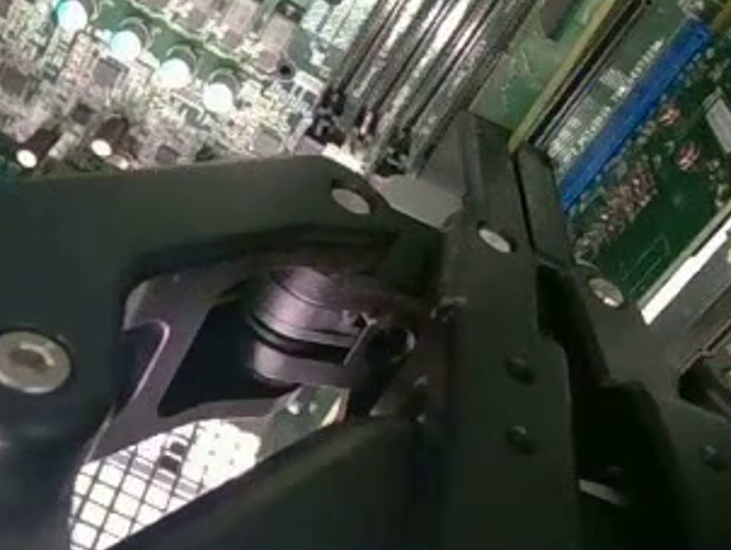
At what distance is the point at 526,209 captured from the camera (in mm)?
146

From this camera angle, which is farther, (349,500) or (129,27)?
(129,27)

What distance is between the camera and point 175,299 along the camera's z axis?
99 mm

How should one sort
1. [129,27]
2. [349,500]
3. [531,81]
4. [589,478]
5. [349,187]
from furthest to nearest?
[129,27] → [531,81] → [349,187] → [589,478] → [349,500]

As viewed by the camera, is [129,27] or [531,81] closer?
[531,81]

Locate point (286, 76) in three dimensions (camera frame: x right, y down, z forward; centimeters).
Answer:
(-2.1, -5.2, 25.3)

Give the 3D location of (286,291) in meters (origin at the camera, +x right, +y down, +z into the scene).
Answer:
(-0.009, 0.002, 0.118)

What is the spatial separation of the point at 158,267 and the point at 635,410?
0.170ft

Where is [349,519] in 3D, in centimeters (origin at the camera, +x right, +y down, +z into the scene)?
(-0.1, 2.0, 7.9)

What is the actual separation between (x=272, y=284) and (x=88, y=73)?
165mm

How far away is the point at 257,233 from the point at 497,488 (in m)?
0.042

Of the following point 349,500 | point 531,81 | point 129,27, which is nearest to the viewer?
point 349,500

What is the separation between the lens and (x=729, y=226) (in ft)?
0.610

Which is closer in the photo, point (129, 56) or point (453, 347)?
point (453, 347)

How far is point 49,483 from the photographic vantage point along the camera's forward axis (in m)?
0.073

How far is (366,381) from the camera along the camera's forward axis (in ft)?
0.392

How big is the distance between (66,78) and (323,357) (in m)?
0.174

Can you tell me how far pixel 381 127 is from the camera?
10.01 inches

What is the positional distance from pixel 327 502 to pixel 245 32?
0.614ft

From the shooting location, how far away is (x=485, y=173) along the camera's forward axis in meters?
0.149

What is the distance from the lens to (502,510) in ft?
0.252

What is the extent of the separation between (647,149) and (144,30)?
13.1 centimetres

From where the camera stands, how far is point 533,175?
6.18 inches
